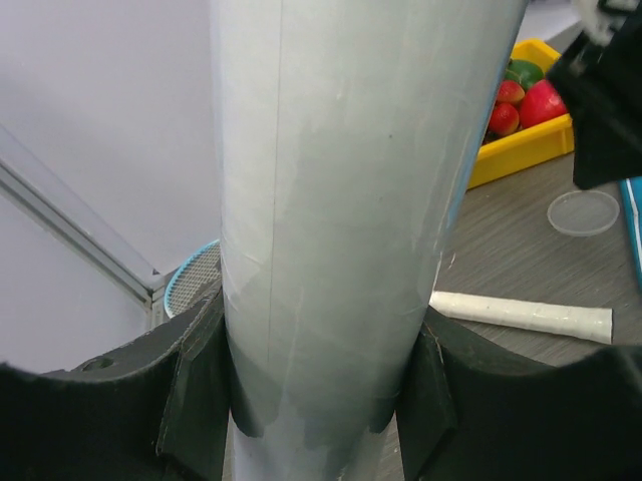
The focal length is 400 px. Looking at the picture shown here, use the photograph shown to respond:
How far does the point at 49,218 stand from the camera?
0.637 m

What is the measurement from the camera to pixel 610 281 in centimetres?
36.5

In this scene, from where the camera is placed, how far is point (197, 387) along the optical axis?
0.282 ft

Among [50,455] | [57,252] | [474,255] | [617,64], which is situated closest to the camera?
[50,455]

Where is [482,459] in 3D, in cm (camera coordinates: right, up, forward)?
(2.6, -3.5, 6.3)

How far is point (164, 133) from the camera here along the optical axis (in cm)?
64.4

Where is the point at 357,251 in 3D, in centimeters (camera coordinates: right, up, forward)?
(0.7, -0.2, 7.4)

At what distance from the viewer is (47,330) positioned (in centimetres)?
52.9

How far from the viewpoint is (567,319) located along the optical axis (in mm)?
336

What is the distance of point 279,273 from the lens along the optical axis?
80mm

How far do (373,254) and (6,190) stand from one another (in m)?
0.718

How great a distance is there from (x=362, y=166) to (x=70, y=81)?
66.8 centimetres

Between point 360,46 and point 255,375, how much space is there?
7.9 centimetres

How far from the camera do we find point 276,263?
0.079 meters

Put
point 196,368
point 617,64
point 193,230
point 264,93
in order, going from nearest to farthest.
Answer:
point 264,93 < point 196,368 < point 617,64 < point 193,230

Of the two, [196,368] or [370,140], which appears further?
[196,368]

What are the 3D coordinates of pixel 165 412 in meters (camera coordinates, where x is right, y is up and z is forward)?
(-0.029, -0.032, 0.073)

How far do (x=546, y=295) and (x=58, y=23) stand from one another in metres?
0.695

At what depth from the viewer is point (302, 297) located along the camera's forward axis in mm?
81

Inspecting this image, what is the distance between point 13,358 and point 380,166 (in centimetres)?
56.7

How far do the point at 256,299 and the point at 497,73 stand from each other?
6.4cm

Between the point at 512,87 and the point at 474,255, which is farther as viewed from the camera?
the point at 512,87

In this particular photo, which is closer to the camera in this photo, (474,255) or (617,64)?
(617,64)
